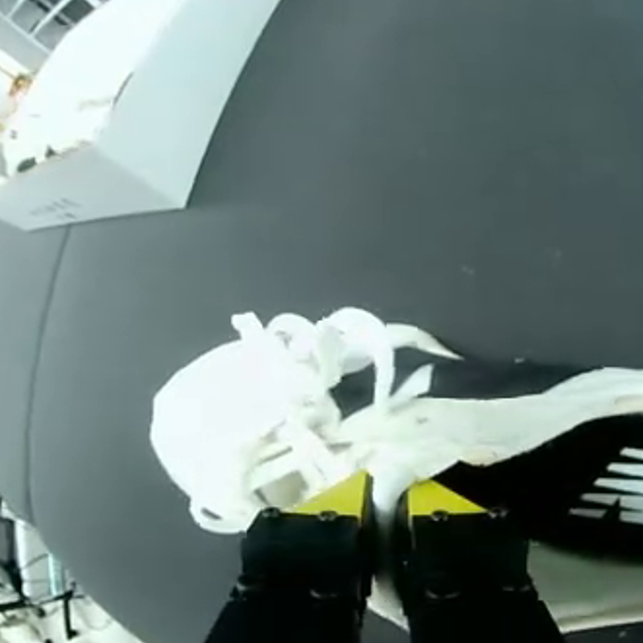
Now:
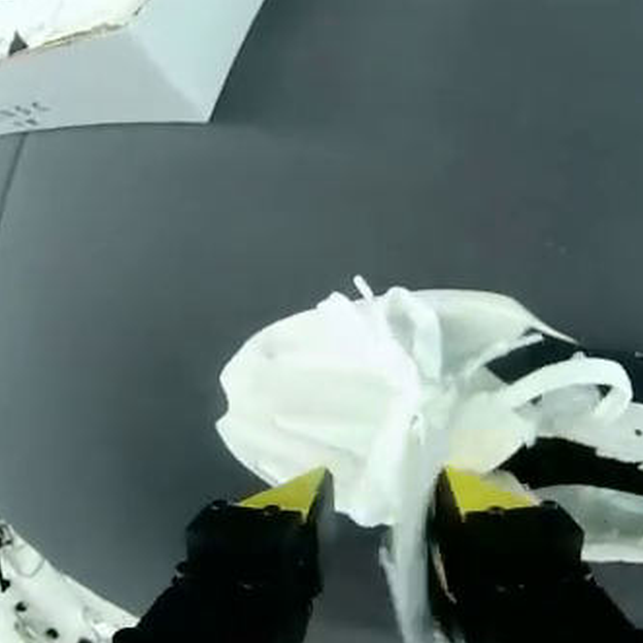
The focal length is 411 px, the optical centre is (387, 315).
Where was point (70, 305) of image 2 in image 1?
[95, 361]
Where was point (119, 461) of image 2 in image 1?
[121, 488]
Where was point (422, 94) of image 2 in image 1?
[344, 151]
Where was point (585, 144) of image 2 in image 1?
[506, 156]
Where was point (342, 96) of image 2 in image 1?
[281, 168]
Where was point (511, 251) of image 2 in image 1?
[426, 280]
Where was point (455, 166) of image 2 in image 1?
[370, 209]
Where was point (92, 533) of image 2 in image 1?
[102, 552]
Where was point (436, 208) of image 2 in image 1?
[352, 251]
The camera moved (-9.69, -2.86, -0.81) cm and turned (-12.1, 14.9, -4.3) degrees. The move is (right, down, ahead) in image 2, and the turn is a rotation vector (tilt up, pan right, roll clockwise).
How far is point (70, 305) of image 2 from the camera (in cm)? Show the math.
In image 1: (95, 361)
Lens distortion: too large to triangulate
Depth ~ 21.7 cm
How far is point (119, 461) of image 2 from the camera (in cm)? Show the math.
In image 1: (121, 488)
Lens distortion: too large to triangulate
Depth ~ 21.4 cm
